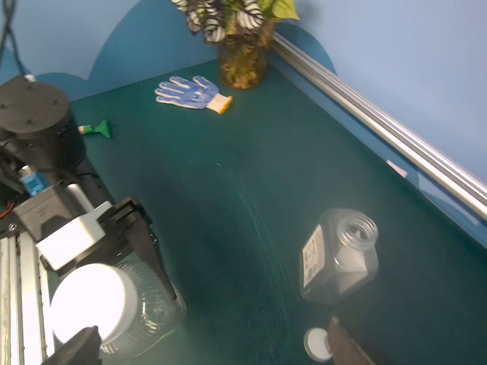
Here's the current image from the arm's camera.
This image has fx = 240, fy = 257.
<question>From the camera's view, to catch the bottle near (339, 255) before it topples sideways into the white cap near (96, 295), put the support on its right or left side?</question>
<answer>left</answer>
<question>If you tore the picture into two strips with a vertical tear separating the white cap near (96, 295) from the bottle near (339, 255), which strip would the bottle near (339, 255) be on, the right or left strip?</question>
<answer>right</answer>
